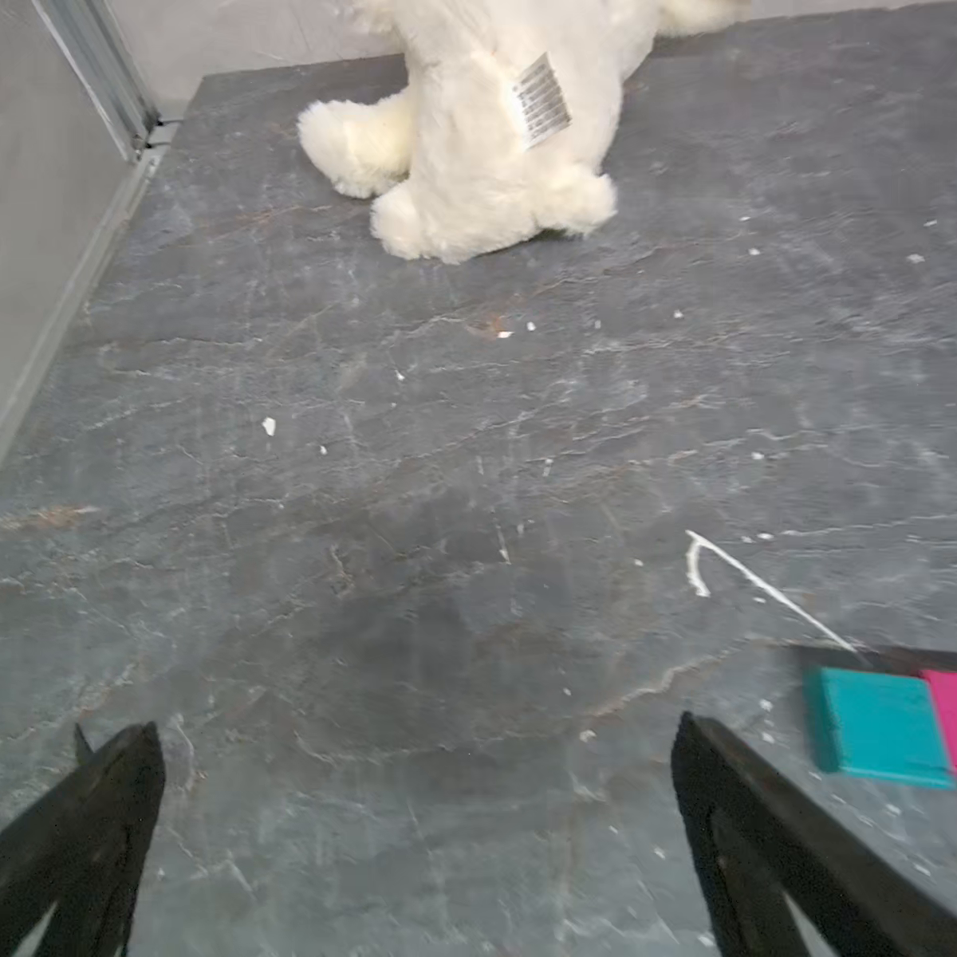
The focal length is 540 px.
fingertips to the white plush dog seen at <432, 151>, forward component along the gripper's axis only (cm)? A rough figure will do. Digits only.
23
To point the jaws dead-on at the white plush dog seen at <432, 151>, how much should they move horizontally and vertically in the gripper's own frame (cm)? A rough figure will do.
1 right, 10 up
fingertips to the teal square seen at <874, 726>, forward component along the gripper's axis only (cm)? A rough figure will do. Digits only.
5
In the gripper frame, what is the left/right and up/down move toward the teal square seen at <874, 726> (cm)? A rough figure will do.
14 right, 6 down
